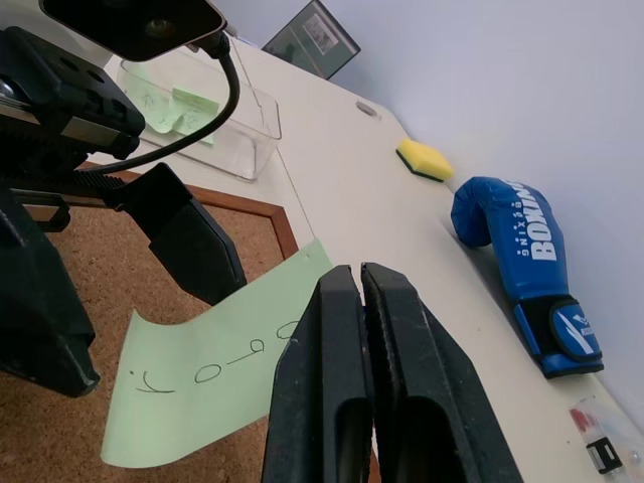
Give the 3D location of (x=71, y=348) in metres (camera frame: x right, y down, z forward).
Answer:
(-0.049, 0.022, 0.077)

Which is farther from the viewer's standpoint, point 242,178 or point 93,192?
point 242,178

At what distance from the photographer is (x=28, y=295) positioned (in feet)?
0.251

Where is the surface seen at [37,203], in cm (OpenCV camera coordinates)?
(-9.1, -1.2, 12.7)

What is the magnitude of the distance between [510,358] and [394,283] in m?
0.425

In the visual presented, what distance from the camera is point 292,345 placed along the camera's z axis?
70 mm

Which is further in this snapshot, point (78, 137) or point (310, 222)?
point (310, 222)

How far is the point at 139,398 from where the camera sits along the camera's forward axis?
0.464 feet

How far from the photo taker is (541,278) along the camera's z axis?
19.68 inches

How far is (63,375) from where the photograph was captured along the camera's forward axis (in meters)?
0.077

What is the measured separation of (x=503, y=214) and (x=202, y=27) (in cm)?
49.4

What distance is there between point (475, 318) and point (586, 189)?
0.305m

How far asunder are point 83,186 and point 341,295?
0.123 metres

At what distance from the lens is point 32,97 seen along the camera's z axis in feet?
0.363

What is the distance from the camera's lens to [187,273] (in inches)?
6.28

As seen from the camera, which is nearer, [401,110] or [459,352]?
[459,352]

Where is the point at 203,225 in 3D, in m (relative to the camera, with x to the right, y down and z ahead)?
(-0.046, -0.005, 0.159)

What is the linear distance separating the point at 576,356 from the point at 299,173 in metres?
0.386

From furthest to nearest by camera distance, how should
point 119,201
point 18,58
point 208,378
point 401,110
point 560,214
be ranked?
point 401,110 → point 560,214 → point 119,201 → point 208,378 → point 18,58

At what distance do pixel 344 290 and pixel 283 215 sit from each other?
0.292m

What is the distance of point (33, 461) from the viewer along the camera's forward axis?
15.2 cm

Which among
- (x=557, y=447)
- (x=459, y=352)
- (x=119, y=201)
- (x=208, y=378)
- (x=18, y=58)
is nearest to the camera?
(x=459, y=352)

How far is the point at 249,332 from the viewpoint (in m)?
0.146
